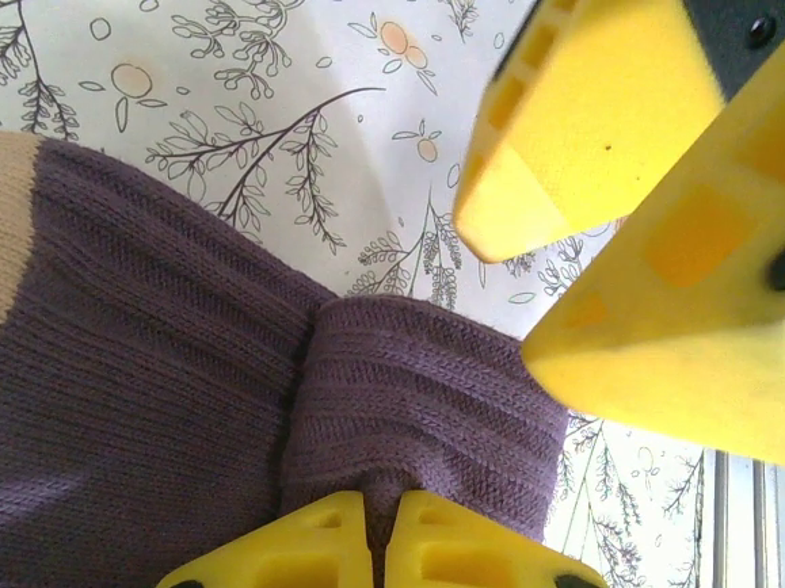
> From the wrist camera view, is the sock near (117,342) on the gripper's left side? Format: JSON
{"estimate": true}
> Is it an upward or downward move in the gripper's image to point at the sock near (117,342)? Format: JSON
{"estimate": "up"}
